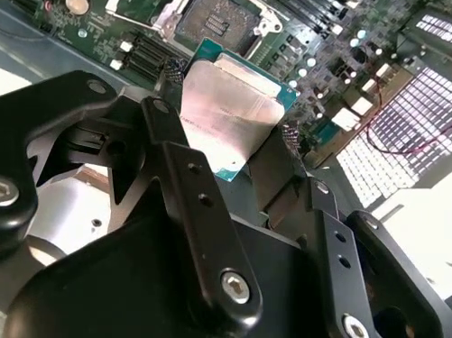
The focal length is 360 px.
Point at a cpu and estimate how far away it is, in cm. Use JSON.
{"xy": [230, 115], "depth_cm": 14.6}
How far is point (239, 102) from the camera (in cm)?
14.3
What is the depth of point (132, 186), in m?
0.098
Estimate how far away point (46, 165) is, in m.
0.099
